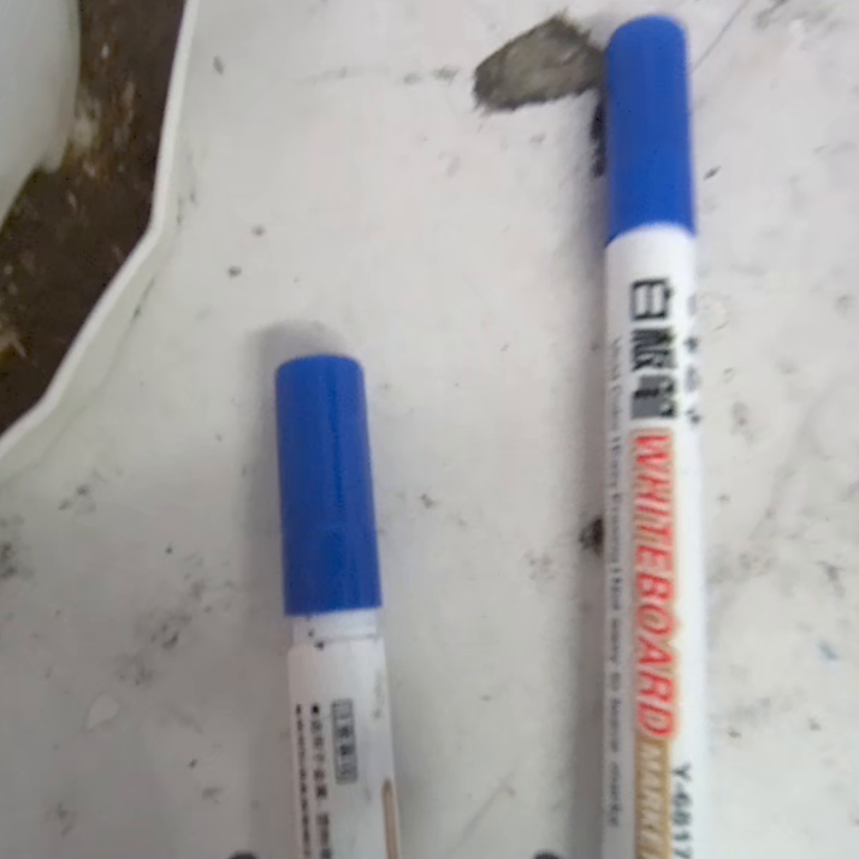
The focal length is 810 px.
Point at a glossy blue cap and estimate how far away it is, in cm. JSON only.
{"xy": [652, 170], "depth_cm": 12.6}
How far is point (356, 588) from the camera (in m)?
0.111
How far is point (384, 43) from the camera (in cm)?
13.8
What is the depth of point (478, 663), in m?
0.122
